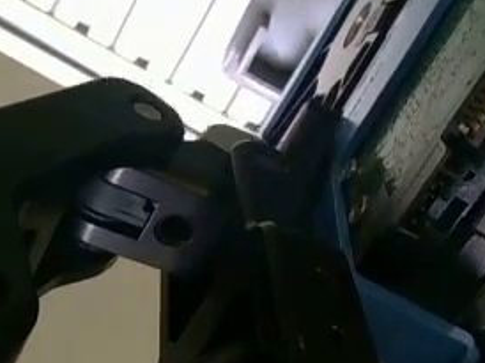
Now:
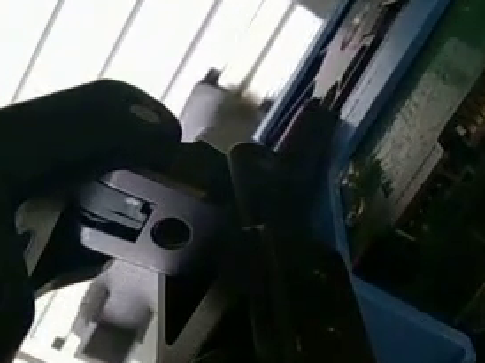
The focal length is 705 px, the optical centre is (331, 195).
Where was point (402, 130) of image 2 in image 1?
moved
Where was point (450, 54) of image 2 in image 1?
moved
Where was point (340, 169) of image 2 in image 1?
moved
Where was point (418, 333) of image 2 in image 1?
on the gripper
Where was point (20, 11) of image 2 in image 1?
out of view
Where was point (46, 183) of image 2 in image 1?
on the gripper
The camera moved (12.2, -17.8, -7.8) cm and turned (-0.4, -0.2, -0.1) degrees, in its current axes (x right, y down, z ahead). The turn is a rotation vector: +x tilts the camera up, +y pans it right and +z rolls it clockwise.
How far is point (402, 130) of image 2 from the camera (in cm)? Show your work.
In image 1: it moved, so can't triangulate
Estimated depth ≈ 12.6 cm
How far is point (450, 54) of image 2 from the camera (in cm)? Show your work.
In image 1: it moved, so can't triangulate
Estimated depth ≈ 12.3 cm
